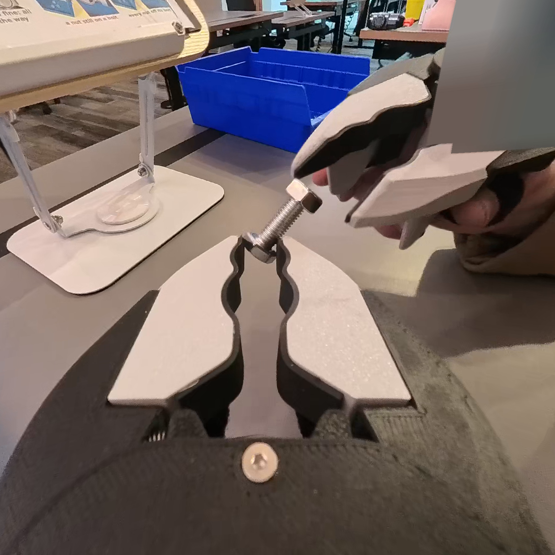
> Checking: how far is the steel bolt seen at 275,222 from my camera right now?
4.9 inches.
> Estimate depth: the hex nut seen at 305,197.
4.7 inches.
> how much further back is the blue divided bin seen at 252,95 compared to the point at 154,354
14.2 inches.
